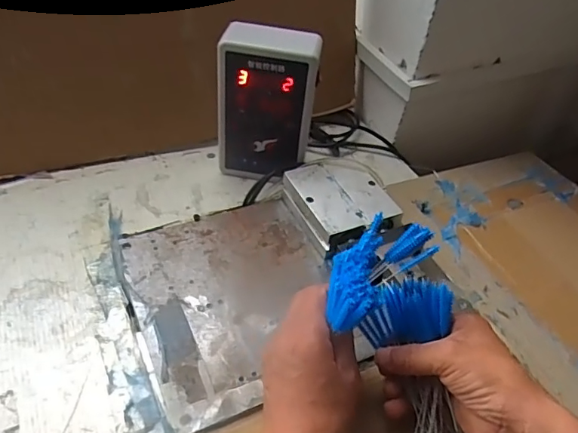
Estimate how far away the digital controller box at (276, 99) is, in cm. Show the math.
Opposite edges: (257, 24), (257, 178)
Real span ~ 18.4 cm
Span in the image = 178 - 24 = 154 px
Focal length ~ 480 px
Depth = focal length * real span / span in the image = 480 * 18.4 / 154 = 57.4 cm
